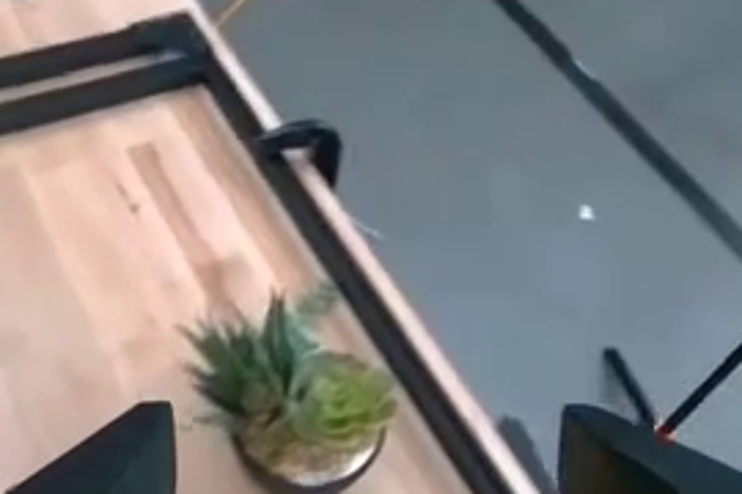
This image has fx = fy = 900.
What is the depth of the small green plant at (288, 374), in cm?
55.1
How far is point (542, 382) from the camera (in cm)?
169.9
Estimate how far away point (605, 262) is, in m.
1.901
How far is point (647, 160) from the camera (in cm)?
210.8
